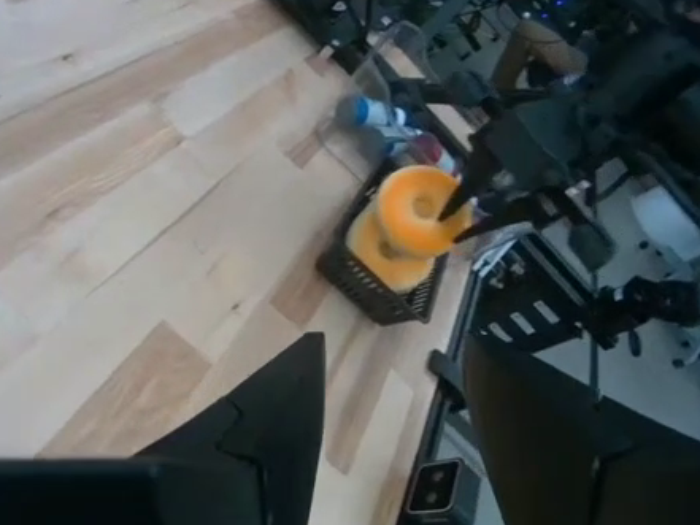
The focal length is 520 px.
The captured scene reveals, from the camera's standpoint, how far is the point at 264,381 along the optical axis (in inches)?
3.13

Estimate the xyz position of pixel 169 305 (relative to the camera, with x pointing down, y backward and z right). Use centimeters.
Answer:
(2.9, -35.5, -12.5)

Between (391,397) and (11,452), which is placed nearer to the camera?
(11,452)

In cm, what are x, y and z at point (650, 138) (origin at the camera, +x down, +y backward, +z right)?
(-8.1, -33.1, 19.6)

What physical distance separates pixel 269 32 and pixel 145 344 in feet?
1.37

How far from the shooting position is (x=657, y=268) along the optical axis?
421.3cm

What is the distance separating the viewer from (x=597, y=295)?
2.571 ft

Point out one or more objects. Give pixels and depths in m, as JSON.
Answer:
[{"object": "basket", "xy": [381, 279], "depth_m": 0.429}, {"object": "donut", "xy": [415, 208], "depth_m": 0.429}]

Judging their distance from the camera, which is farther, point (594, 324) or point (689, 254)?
point (689, 254)

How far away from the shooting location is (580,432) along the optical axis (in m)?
0.06

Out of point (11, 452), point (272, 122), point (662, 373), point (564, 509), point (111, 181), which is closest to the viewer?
point (564, 509)

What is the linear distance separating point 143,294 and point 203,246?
6.6 cm

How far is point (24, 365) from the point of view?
11.10 inches

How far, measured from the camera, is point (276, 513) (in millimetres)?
65

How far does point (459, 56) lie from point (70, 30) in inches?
123.53

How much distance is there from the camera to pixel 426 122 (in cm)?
69.2

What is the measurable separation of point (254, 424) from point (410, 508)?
0.37m

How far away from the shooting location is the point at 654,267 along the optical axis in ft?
13.71
